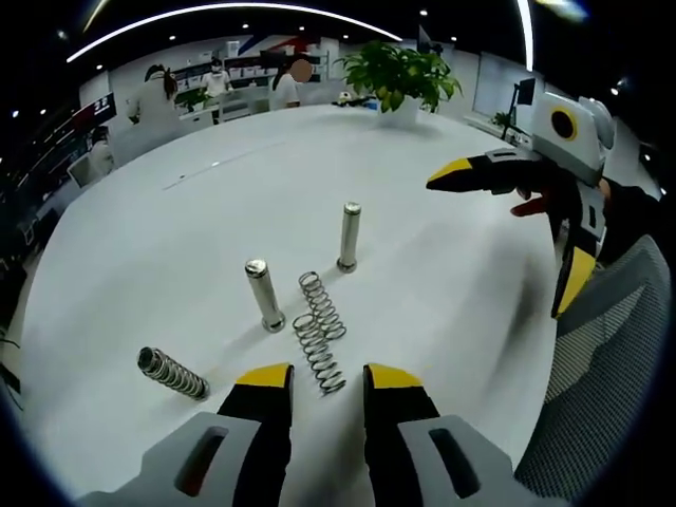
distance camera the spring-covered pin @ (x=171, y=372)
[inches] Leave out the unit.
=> 3.0
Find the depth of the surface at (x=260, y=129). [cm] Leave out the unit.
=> 58.5
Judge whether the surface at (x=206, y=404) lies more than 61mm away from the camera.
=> Yes.
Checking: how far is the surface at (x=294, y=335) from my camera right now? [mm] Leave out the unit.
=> 144
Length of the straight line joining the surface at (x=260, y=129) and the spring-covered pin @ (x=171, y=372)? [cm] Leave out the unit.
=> 70.8
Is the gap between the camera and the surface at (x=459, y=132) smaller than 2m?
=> Yes.
